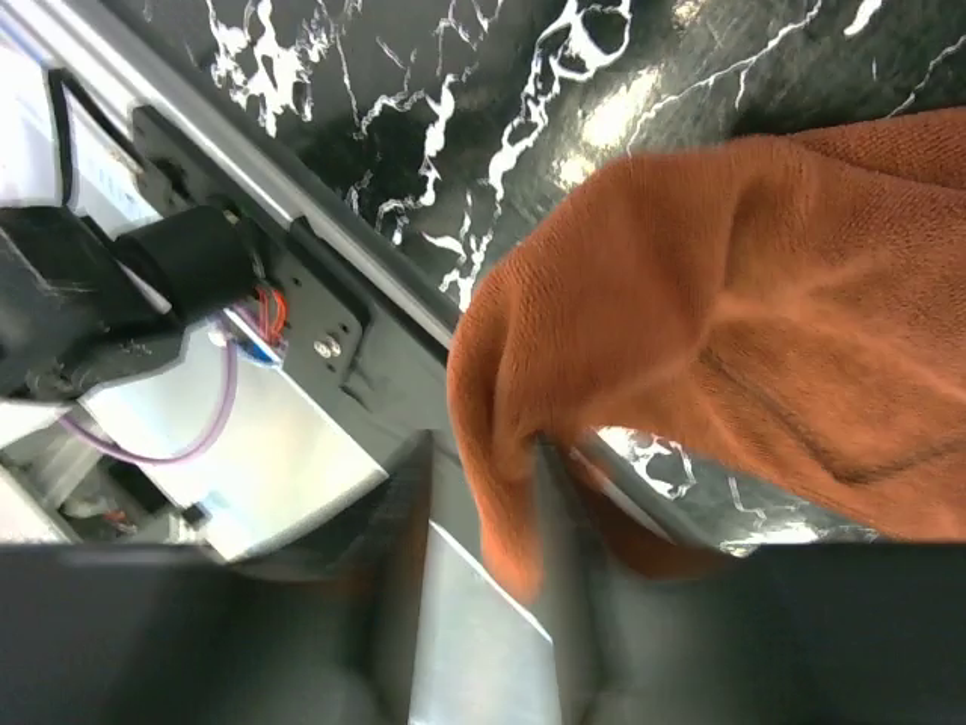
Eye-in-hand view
The arm's lateral step to align the jaws with the brown towel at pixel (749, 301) is 8.4 cm right.
Only counting the approach direction, the brown towel is forward of the fingertip plane by 5.3 cm.
